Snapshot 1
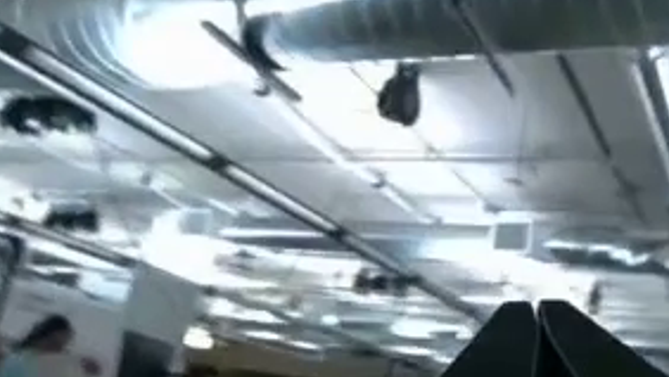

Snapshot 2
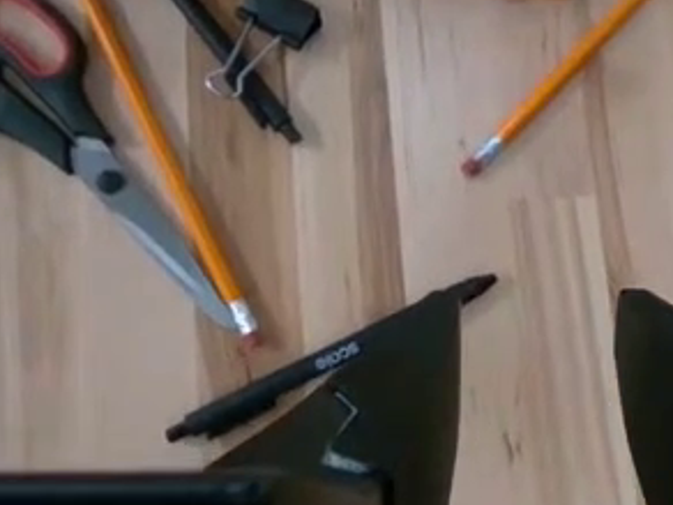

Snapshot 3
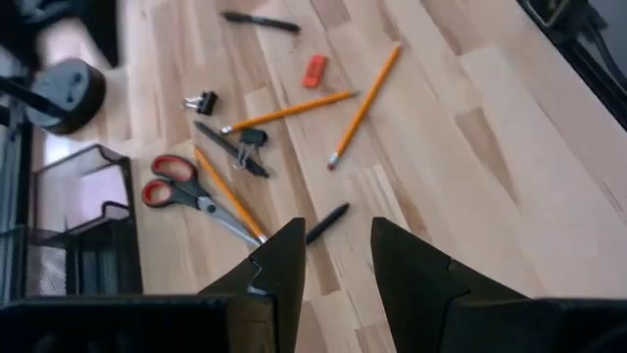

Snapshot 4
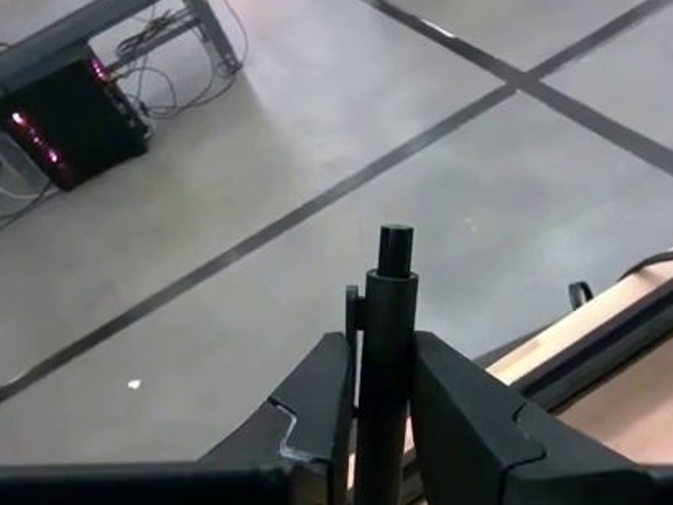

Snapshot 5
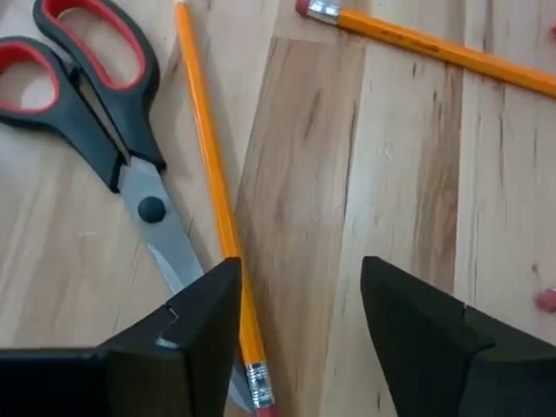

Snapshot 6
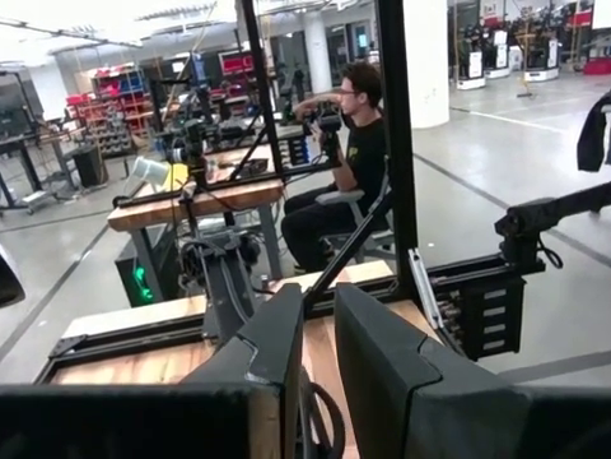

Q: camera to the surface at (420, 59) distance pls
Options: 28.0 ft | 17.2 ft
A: 17.2 ft
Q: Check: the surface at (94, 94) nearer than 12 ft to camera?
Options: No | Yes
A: No
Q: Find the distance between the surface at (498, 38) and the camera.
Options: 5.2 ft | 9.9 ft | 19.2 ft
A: 19.2 ft
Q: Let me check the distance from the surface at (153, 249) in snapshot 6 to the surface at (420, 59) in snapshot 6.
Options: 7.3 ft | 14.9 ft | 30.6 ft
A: 14.9 ft
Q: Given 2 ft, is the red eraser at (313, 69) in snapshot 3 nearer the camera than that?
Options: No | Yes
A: Yes
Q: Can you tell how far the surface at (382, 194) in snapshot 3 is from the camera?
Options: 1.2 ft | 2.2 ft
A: 1.2 ft
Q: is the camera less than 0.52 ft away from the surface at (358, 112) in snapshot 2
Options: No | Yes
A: No
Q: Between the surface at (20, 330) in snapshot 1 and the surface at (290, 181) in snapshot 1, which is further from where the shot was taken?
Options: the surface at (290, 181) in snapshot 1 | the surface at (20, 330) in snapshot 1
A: the surface at (290, 181) in snapshot 1
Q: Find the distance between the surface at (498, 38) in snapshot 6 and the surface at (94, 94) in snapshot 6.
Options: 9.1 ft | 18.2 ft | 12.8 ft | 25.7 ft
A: 18.2 ft
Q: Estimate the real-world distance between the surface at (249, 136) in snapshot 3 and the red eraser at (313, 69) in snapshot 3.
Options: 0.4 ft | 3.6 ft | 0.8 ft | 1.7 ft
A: 0.4 ft
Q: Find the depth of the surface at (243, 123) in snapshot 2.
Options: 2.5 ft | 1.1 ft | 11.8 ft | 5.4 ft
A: 1.1 ft
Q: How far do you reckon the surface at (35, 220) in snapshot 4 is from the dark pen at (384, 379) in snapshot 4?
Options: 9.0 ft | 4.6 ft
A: 9.0 ft
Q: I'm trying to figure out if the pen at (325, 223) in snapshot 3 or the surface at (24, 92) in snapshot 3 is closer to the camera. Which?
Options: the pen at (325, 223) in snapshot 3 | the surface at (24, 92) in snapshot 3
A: the pen at (325, 223) in snapshot 3
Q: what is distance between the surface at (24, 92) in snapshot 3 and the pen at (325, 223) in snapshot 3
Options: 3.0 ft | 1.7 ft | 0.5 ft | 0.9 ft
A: 1.7 ft
